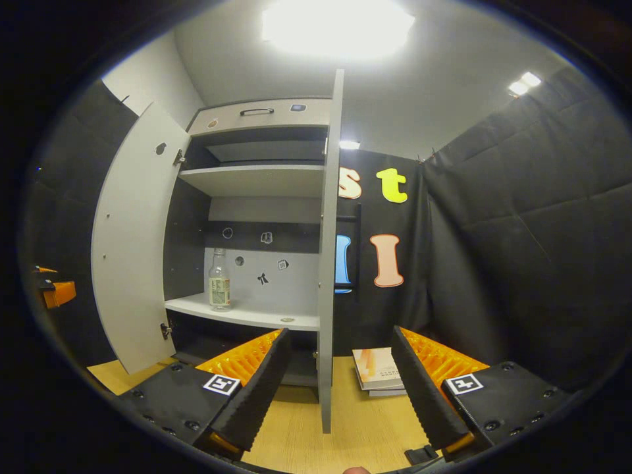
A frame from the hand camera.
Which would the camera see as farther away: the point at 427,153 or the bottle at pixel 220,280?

I'd go with the point at 427,153.

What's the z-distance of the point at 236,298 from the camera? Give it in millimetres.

Estimated at 734 millimetres.

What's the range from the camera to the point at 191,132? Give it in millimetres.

Looks like 534 millimetres.

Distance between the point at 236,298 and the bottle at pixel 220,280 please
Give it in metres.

Estimated: 0.252 metres.

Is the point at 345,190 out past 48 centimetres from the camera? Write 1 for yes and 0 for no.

1

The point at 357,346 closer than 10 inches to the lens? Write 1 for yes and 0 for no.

0

